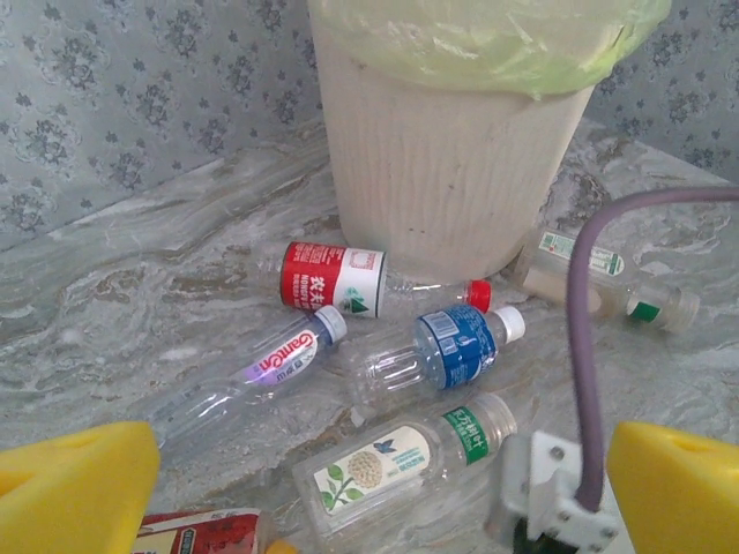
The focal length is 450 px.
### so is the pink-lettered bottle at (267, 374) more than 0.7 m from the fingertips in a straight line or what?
no

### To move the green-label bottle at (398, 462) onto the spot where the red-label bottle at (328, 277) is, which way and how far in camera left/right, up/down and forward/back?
0.057 m to the left; 0.122 m up; 0.108 m forward

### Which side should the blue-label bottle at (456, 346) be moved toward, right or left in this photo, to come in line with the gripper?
left

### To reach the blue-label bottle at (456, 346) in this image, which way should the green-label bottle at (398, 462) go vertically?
up

